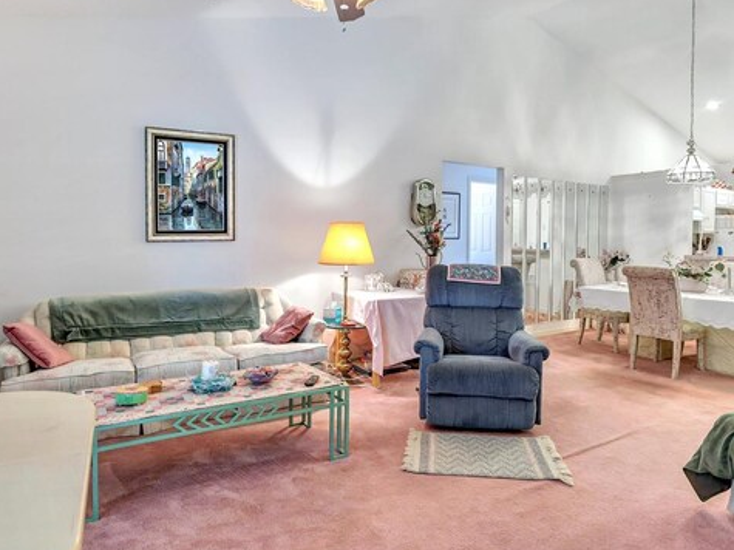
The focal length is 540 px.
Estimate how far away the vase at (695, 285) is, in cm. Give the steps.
Edges: (678, 283), (708, 285)
Real size ≈ 27.4 cm
Size in the image = √((708 − 678)² + (285 − 283)²) = 30 px
Depth = focal length × real size ÷ size in the image = 540 × 27.4 ÷ 30 = 493.2 cm
